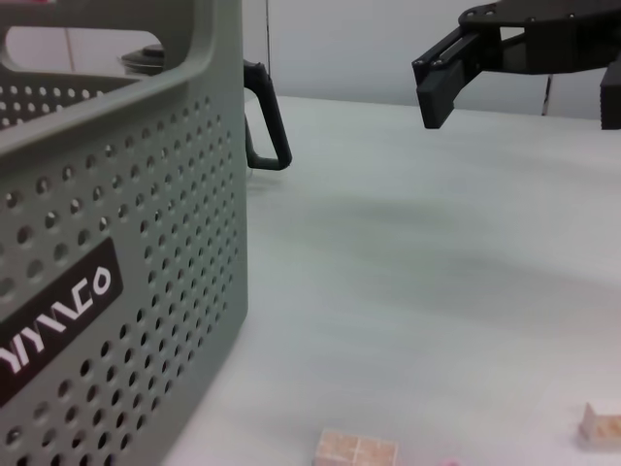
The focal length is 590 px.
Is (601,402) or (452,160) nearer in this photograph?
(601,402)

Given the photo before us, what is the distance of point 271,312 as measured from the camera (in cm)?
35.7

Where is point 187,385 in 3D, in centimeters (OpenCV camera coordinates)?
(-5.1, 6.5, 26.0)

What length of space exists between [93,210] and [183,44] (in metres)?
0.163

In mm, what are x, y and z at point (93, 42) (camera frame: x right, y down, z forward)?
(-192, -178, 544)

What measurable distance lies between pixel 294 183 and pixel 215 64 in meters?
0.300

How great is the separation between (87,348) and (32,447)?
0.103 feet

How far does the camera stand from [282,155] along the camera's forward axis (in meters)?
0.521

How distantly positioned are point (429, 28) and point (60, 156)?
0.726 m

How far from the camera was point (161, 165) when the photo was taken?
0.215 m

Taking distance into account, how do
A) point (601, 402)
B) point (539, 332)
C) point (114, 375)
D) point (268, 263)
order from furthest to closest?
point (268, 263)
point (539, 332)
point (601, 402)
point (114, 375)

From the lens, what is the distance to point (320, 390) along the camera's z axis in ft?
0.967

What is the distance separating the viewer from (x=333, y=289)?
14.95 inches

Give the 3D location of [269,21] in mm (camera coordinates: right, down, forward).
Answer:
(-50, -310, 854)

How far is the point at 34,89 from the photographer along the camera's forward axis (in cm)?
36.1

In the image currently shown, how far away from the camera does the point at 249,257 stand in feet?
1.375

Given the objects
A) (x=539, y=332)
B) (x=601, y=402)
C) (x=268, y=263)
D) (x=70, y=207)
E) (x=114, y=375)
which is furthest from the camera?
(x=268, y=263)

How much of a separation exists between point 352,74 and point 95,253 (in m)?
0.724

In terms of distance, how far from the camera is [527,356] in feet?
1.048

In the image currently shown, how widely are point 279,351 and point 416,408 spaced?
0.080 m

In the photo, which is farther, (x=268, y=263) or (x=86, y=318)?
(x=268, y=263)

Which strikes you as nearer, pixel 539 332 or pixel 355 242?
pixel 539 332

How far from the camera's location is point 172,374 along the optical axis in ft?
0.791
